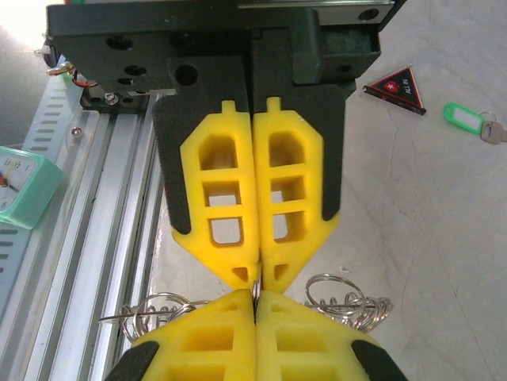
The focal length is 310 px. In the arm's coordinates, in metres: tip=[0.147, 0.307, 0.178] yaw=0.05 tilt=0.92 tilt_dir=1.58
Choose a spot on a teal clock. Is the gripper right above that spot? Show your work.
Teal clock: at (20, 186)
Spot straight below the gripper: (243, 332)
Offset right in the image ≈ -0.190 m
Offset up in the image ≈ 0.110 m
Image right, in the arm's axes = (cos(yaw), sin(yaw)) = (cos(0.05), sin(0.05)) = (0.999, 0.050)
Image up, in the arm's axes = (-sin(yaw), cos(yaw)) = (-0.050, 0.999)
Move = offset right × image right + offset up × image up = -0.190 × (0.999, 0.050) + 0.110 × (-0.050, 0.999) = (-0.195, 0.100) m
Goal = tip + move = (0.147, 0.307) + (-0.195, 0.100) = (-0.048, 0.407) m
Distance to move = √((-0.195)² + 0.100²) = 0.219 m
Lined up (within 0.02 m)? 0.219 ≥ 0.02, so no
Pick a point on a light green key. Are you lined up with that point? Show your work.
Light green key: at (463, 119)
Spot straight below the gripper: (243, 332)
Offset right in the image ≈ 0.226 m
Offset up in the image ≈ 0.199 m
Image right, in the arm's axes = (cos(yaw), sin(yaw)) = (cos(0.05), sin(0.05)) = (0.999, 0.050)
Image up, in the arm's axes = (-sin(yaw), cos(yaw)) = (-0.050, 0.999)
Move = offset right × image right + offset up × image up = 0.226 × (0.999, 0.050) + 0.199 × (-0.050, 0.999) = (0.216, 0.210) m
Goal = tip + move = (0.147, 0.307) + (0.216, 0.210) = (0.363, 0.517) m
Distance to move = √(0.216² + 0.210²) = 0.301 m
Lined up (within 0.02 m)? 0.301 ≥ 0.02, so no
